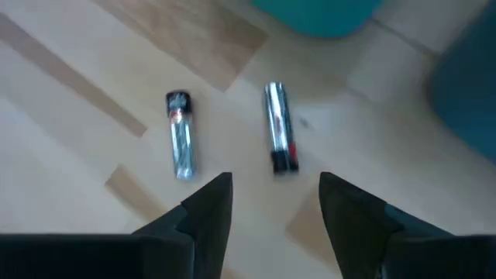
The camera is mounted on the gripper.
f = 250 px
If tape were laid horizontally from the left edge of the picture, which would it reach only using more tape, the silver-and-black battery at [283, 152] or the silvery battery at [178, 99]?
the silver-and-black battery

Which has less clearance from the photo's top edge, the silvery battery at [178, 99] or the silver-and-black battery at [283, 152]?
the silvery battery

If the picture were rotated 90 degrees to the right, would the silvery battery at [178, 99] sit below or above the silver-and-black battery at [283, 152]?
above

